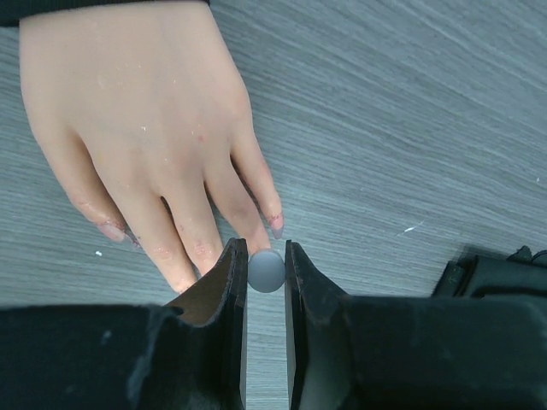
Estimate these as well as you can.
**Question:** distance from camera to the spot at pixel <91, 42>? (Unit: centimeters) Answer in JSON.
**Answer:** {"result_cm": 11.1}

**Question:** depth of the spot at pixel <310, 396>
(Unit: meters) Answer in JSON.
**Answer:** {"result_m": 0.066}

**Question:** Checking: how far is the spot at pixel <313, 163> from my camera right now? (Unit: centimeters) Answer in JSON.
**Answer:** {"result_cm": 19.1}

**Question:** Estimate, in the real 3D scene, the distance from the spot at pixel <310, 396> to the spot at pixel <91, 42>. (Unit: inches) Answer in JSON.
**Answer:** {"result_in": 4.9}

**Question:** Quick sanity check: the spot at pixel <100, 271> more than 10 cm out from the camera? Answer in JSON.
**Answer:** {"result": true}

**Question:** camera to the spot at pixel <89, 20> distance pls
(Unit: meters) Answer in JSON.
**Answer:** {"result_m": 0.108}

